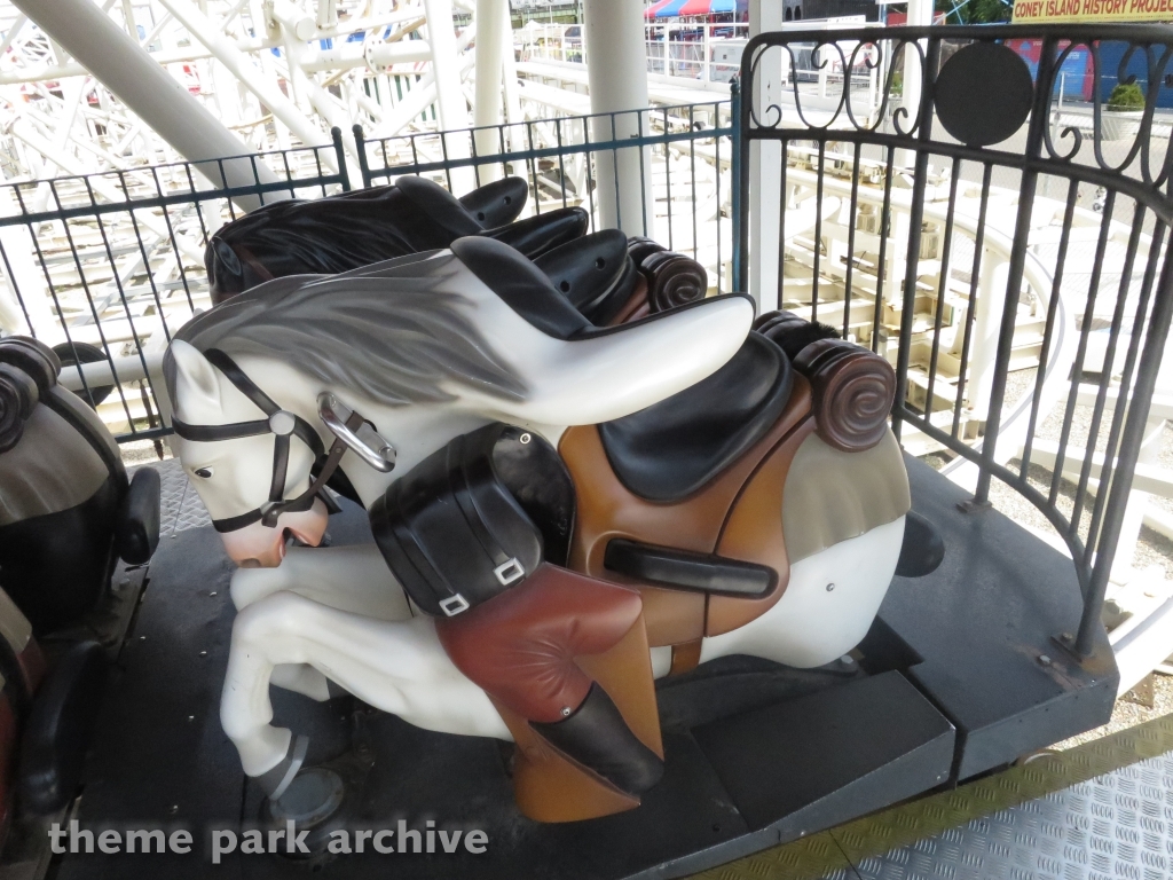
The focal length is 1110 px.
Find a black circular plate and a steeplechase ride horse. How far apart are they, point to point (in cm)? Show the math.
Black circular plate: pixel (983, 94), depth ≈ 286.8 cm
Steeplechase ride horse: pixel (528, 507), depth ≈ 215.0 cm
Difference across the image ≈ 153.6 cm
Depth difference = 286.8 − 215.0 = 71.8 cm
Total distance = √(difference across the image² + depth difference²) = √(153.6² + 71.8²) = 169.6 cm
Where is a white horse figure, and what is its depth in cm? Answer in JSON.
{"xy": [418, 407], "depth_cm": 207.8}
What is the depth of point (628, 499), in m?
2.240
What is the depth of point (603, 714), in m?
2.304
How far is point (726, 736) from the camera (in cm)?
269.7
